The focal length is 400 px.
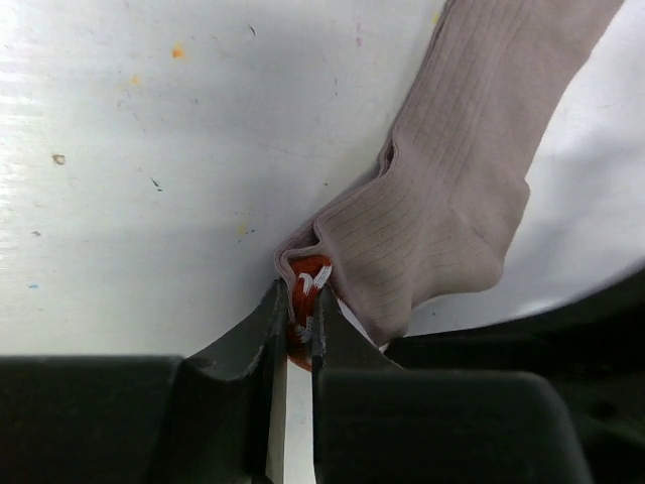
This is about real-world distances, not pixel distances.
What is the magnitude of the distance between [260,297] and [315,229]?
0.04m

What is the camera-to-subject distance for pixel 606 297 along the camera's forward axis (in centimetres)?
16.4

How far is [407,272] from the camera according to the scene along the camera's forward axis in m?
0.17

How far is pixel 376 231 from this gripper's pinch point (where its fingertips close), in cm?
3.8

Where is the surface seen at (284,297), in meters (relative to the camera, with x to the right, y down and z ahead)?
(-0.012, 0.017, 0.126)

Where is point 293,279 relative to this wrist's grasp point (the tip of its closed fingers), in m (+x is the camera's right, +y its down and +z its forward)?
(-0.004, -0.005, -0.004)

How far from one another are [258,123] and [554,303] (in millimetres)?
238

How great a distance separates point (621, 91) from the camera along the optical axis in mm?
200

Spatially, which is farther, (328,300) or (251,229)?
(251,229)

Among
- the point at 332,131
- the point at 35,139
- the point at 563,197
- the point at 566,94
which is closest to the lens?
the point at 35,139

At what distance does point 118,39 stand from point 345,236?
9.7 cm

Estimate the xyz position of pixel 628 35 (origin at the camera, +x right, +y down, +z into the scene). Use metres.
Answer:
(0.145, -0.098, 0.184)

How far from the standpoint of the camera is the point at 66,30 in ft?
0.31

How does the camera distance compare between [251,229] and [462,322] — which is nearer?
[251,229]

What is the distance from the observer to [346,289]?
16.4cm

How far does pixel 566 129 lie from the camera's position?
0.19 metres

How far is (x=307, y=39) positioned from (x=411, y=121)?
1.99 inches

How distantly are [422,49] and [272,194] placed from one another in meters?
0.07

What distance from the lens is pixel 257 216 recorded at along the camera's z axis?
0.14 metres

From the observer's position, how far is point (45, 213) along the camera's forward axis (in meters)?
0.11

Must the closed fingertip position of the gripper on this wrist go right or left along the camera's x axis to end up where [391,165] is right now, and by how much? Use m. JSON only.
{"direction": "right", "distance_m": 0.033}

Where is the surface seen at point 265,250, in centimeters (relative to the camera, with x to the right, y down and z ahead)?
(-2.1, 0.2, 14.8)

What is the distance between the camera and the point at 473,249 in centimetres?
19.0

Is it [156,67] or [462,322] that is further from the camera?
[462,322]

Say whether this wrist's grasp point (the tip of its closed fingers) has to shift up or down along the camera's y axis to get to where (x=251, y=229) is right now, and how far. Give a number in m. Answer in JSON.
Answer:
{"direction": "up", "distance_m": 0.023}

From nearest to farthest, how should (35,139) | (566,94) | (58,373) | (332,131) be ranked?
1. (58,373)
2. (35,139)
3. (332,131)
4. (566,94)

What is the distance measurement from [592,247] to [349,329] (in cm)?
23.3
